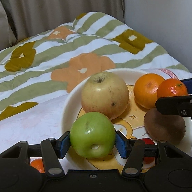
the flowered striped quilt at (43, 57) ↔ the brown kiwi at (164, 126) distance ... 0.669 m.
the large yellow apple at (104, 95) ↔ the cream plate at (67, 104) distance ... 0.064 m.
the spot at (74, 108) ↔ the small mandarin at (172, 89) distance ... 0.146 m.
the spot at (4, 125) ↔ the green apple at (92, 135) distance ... 0.220 m.
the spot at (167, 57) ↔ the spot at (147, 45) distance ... 0.137 m.
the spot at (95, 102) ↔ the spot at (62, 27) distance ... 0.973 m.
